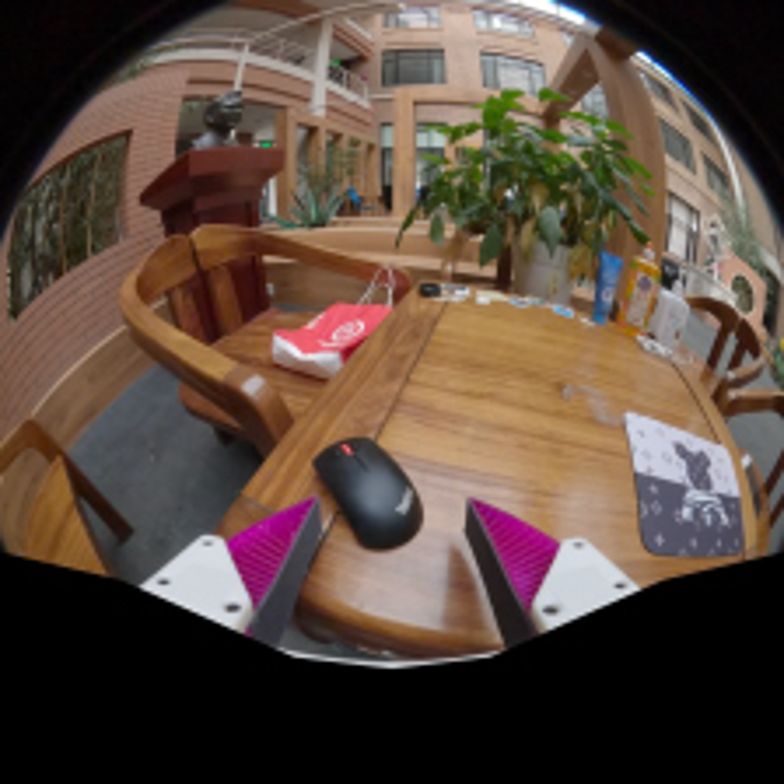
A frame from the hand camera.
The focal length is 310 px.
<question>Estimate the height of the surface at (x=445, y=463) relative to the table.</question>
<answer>0.0 inches</answer>
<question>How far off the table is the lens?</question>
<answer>8.1 inches</answer>
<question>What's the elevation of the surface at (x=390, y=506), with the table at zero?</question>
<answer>0.9 inches</answer>
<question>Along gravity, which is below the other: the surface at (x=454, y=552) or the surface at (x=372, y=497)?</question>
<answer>the surface at (x=454, y=552)</answer>
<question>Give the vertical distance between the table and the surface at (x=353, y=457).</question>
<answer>1.0 inches</answer>
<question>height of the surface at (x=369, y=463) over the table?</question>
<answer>1.0 inches</answer>
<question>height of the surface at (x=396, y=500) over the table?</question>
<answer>0.9 inches</answer>
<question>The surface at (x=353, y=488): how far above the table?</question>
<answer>0.9 inches</answer>
